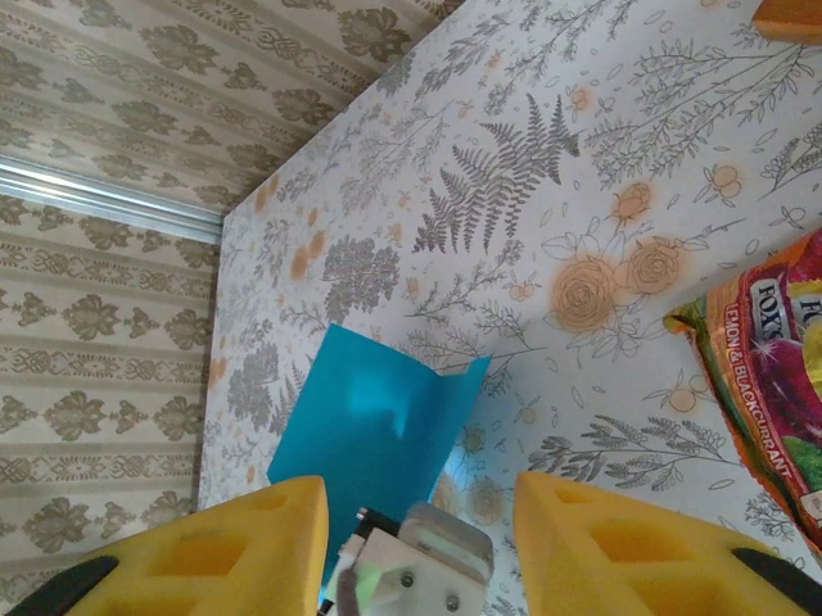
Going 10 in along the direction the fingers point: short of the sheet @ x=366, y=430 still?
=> No
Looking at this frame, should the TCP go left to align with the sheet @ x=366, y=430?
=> Yes
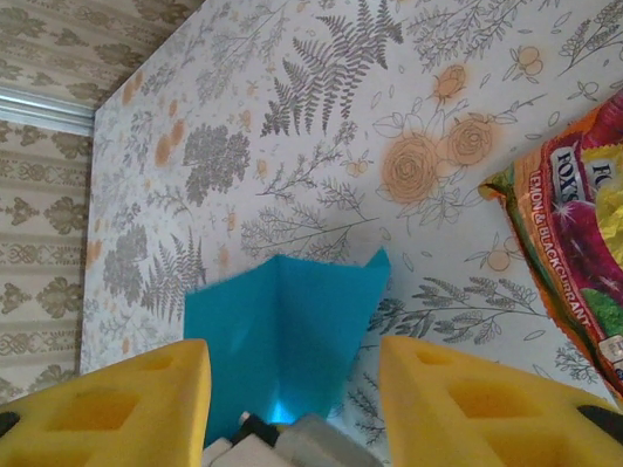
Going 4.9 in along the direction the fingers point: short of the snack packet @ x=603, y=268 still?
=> No
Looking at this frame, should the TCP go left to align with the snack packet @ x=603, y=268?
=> No
